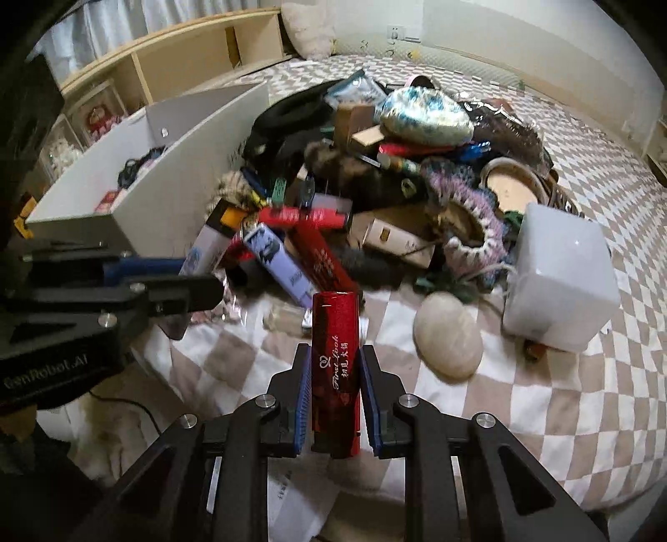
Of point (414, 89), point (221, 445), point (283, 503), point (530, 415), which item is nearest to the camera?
point (221, 445)

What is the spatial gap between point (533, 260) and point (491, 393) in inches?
3.83

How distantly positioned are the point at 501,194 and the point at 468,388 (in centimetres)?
18.8

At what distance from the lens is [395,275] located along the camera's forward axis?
199mm

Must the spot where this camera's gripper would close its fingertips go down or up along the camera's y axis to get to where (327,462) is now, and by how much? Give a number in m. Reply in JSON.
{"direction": "down", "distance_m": 0.080}

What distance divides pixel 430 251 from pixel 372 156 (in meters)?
0.09

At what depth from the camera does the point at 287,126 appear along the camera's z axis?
0.24 meters

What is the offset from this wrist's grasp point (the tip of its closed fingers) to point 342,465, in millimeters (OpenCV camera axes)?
(3, 81, 12)

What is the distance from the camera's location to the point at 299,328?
190 millimetres

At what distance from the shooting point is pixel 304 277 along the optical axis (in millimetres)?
196

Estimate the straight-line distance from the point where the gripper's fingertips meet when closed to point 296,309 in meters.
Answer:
0.08

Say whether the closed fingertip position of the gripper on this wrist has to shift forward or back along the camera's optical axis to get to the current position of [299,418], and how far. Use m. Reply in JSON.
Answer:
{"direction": "back", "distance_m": 0.054}

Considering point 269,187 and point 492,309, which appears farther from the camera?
point 269,187

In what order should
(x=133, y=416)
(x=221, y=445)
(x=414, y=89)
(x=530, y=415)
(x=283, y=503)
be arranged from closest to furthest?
(x=221, y=445), (x=530, y=415), (x=283, y=503), (x=414, y=89), (x=133, y=416)

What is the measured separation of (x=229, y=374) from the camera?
6.94 inches

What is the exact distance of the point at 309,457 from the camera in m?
0.14

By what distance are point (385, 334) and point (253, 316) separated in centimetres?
10.4

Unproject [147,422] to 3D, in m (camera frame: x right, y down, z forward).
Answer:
(-0.343, 0.245, 0.328)

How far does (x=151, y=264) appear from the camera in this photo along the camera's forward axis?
109 mm

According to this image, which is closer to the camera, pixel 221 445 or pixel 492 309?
pixel 221 445

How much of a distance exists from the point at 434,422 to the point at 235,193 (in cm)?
24.3

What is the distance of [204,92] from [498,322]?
19.33 inches

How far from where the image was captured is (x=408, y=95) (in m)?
0.20

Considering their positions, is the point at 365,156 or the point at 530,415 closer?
the point at 530,415

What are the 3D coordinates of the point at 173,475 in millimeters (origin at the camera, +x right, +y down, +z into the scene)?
(-41, 48, 42)

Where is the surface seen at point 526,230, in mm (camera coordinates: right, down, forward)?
(150, -45, 159)

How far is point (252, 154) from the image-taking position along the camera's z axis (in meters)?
0.25
